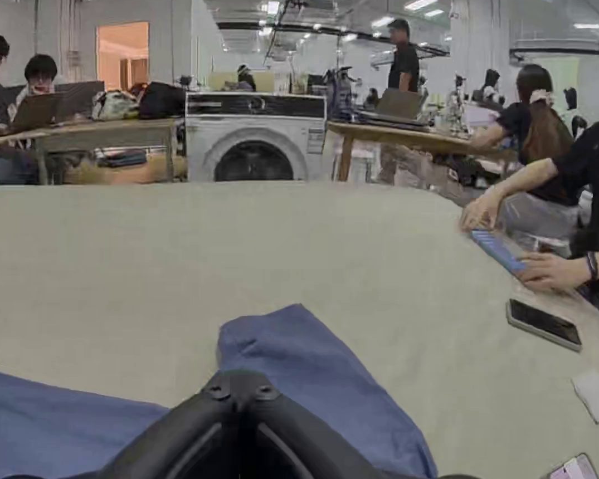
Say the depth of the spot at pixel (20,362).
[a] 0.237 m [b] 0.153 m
a
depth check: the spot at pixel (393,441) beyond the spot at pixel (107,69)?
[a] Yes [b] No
b
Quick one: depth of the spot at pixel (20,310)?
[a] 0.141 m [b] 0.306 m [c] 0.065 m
b
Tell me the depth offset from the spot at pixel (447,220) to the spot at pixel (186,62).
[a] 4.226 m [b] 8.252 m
a
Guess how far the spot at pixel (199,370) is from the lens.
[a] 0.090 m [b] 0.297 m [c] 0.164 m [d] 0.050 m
b
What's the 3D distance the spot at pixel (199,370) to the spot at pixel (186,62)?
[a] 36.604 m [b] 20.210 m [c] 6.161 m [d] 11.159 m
c
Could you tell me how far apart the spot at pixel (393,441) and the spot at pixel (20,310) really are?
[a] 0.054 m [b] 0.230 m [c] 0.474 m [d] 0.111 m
c
